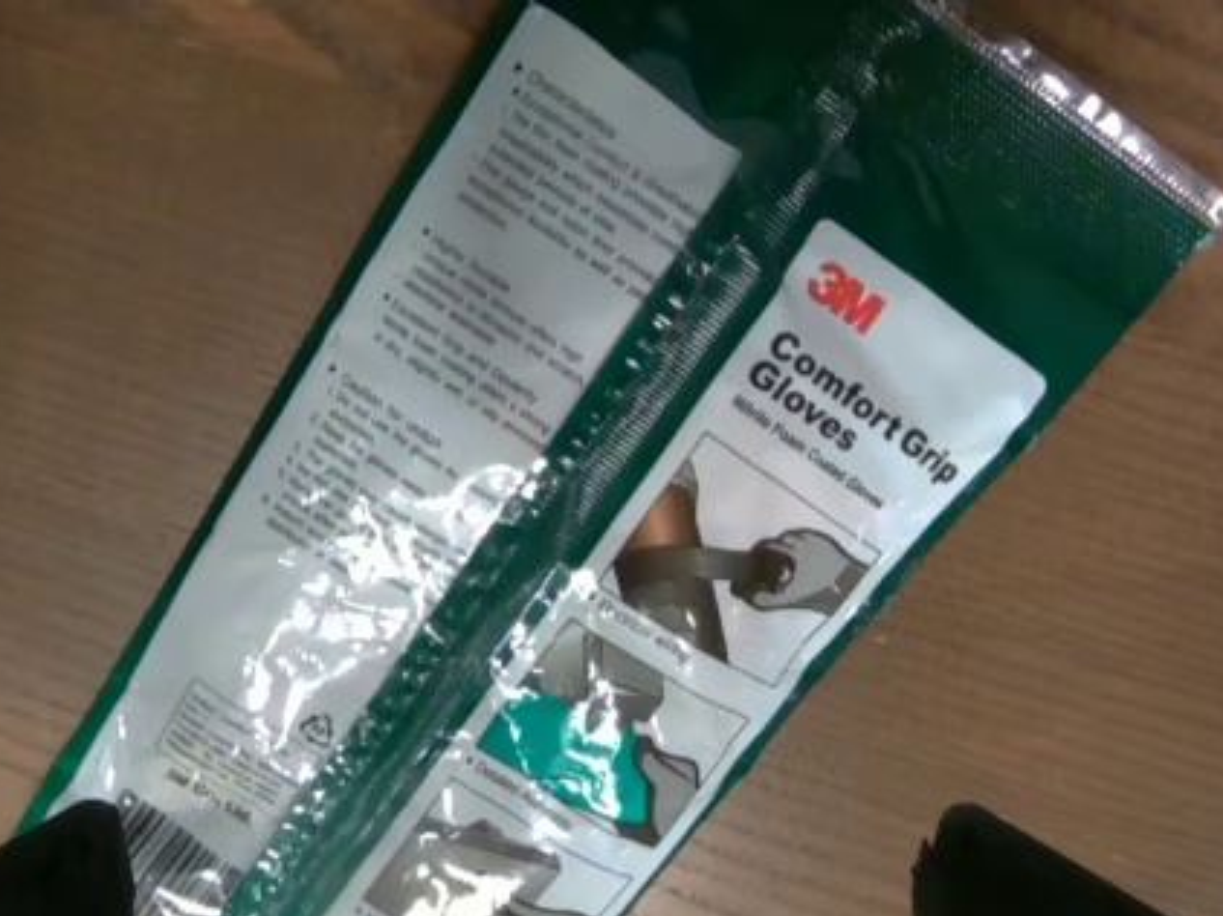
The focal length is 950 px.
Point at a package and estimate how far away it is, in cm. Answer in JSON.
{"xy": [778, 236], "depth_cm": 17.9}
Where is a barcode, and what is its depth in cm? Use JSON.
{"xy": [184, 879], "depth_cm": 22.4}
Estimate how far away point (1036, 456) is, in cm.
20.1
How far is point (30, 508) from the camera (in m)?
0.21
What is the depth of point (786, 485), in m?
0.19
